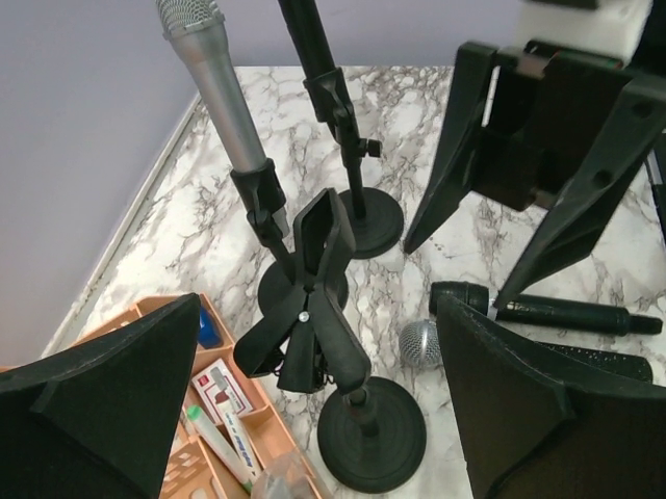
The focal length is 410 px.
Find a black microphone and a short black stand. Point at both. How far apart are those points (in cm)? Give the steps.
Black microphone: at (537, 311), depth ≈ 42.8 cm
Short black stand: at (370, 439), depth ≈ 39.6 cm
Offset in the image plane ≈ 21.5 cm
Depth offset = 42.8 - 39.6 = 3.2 cm
Straight-line distance = √(offset in the image plane² + depth offset²) = √(21.5² + 3.2²) = 21.7 cm
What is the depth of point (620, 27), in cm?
19.2
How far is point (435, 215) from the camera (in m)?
0.255
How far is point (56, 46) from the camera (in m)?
0.496
